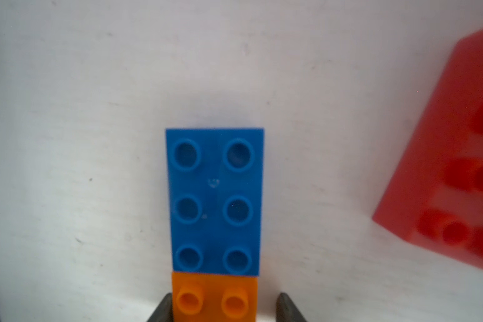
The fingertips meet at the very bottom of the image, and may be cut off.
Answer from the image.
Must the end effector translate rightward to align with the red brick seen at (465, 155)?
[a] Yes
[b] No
[a]
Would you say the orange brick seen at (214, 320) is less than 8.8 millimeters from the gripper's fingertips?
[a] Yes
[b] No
[b]
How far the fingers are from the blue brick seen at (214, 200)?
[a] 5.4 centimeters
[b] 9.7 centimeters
[a]
